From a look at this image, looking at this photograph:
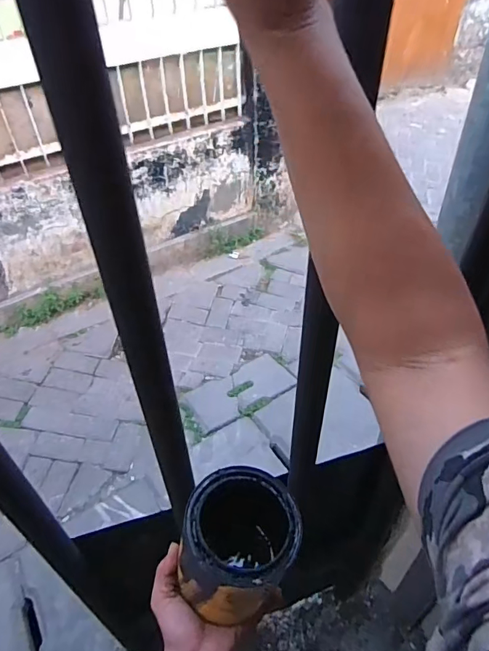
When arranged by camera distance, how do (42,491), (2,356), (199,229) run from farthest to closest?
(199,229), (2,356), (42,491)

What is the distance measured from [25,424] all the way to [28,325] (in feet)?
1.839

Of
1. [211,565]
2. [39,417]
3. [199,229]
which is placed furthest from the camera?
[199,229]

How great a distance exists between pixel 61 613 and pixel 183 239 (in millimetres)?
1814

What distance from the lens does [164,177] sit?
2307 mm

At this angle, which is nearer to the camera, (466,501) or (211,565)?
(466,501)

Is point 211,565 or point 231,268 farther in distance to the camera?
point 231,268

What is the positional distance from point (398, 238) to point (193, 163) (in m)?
2.257

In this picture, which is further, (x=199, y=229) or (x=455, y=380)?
(x=199, y=229)

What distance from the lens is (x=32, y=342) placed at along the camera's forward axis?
224.0 centimetres

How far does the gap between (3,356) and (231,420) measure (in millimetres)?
1180

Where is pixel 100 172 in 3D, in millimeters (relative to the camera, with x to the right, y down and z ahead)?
(-98, -104, 305)

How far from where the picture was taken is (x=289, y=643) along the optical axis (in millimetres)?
1304

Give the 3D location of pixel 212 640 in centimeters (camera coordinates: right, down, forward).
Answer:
(-3.2, 31.2, 44.5)

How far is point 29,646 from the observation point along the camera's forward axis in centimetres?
136.3

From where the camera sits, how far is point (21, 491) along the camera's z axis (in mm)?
530

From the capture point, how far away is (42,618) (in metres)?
1.415

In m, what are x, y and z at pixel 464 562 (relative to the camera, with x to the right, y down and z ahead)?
(0.103, 0.111, 0.211)

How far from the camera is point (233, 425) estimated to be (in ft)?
6.148

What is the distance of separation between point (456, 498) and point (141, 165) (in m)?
2.245

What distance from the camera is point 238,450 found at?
1786 mm

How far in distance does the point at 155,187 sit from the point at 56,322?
85.8cm

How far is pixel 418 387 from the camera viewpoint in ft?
0.857
